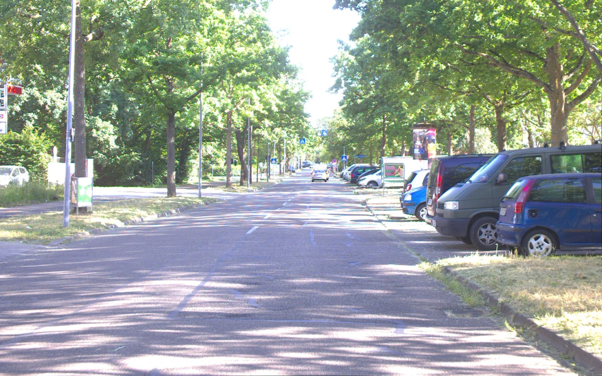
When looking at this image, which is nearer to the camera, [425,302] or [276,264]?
[425,302]

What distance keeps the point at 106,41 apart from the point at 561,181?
20413 mm

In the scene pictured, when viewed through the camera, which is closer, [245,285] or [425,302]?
[425,302]

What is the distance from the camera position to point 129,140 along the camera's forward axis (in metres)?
77.3

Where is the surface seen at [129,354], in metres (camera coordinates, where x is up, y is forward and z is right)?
(-1.39, 8.81, -1.39)

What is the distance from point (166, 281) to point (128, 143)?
2455 inches

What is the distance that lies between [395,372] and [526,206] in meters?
9.63

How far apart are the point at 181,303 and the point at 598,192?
8.01 m

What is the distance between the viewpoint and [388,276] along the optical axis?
1587cm

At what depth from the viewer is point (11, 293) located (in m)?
14.7

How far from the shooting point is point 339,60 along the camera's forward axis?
7995cm

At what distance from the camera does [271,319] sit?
11.2 m

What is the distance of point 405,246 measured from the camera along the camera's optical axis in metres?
21.8

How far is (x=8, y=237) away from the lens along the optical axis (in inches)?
1003

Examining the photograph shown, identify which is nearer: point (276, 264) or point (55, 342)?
point (55, 342)

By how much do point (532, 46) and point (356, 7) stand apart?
6742 mm

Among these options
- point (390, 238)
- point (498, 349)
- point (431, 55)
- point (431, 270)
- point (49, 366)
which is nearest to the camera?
point (49, 366)

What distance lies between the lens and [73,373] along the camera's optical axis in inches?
320

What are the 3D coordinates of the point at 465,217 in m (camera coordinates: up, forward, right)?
(-0.62, 20.19, 3.13)

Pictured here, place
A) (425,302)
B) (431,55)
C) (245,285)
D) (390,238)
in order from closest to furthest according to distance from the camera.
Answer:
(425,302), (245,285), (390,238), (431,55)

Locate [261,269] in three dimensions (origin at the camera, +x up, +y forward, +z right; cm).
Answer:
(-131, 1653, -59)

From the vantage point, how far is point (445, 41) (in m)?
41.8

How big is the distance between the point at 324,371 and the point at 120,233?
20.4 meters
